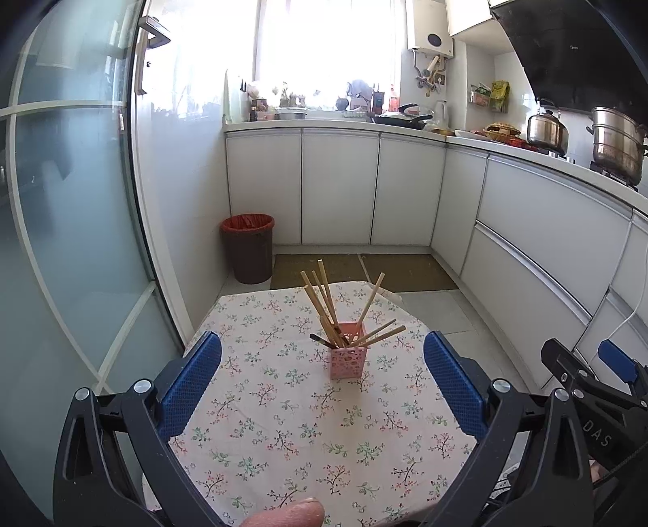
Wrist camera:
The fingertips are thirty-five centimetres off the table.
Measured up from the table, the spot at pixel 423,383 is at zero centimetres.
